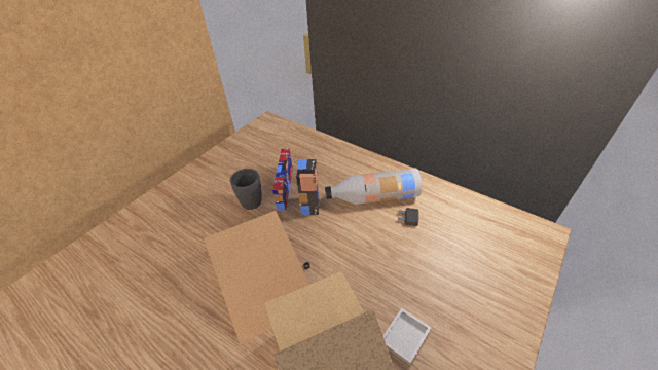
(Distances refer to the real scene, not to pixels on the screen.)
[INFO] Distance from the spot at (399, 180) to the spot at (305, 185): 217 mm
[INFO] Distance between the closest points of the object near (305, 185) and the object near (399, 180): 15 mm
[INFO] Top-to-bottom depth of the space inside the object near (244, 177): 78 mm
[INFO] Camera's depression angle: 44°
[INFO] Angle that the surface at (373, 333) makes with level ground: 39°
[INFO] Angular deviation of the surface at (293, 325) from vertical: 90°
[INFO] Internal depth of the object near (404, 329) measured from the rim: 8 mm
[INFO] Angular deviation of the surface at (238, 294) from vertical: 72°
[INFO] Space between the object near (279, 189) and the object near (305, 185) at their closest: 37 mm
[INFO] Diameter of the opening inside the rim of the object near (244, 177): 59 mm
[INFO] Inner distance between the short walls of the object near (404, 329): 65 mm
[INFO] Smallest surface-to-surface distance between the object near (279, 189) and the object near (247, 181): 33 mm
